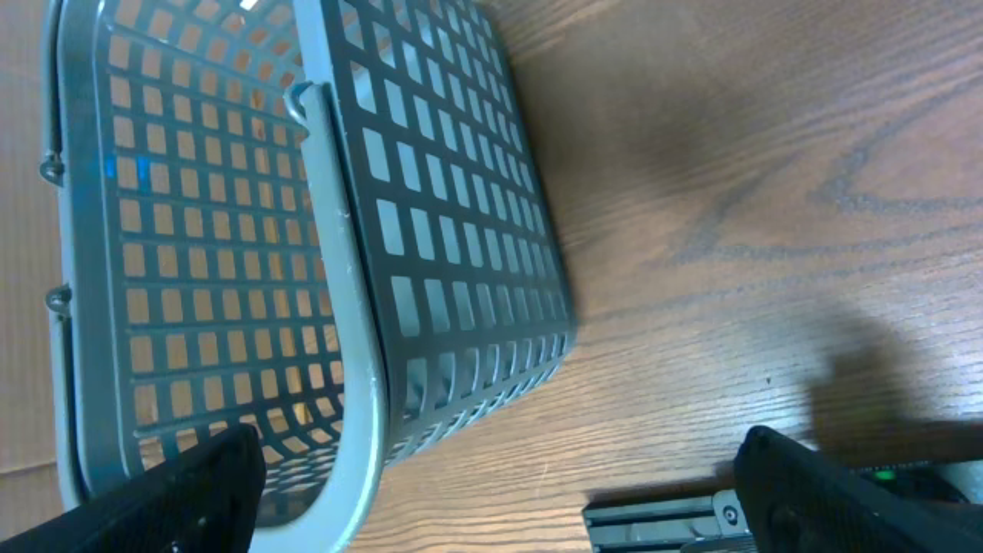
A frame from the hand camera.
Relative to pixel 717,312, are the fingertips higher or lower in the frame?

Lower.

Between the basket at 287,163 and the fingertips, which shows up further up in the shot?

The basket at 287,163.

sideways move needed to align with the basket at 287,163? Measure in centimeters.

Left by 18.8cm.

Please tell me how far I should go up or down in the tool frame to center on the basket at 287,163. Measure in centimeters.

Down by 3.4cm.

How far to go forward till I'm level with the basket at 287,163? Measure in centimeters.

37.9cm.

